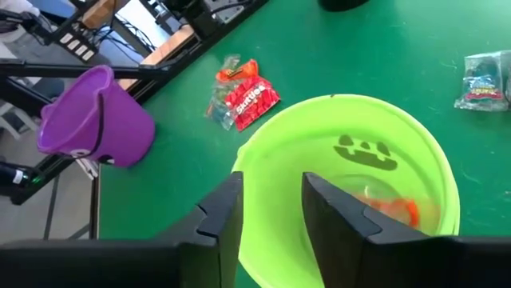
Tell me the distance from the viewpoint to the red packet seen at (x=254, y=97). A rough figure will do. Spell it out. three hundred ninety-nine millimetres
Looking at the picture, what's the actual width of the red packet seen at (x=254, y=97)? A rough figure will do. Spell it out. seventy-nine millimetres
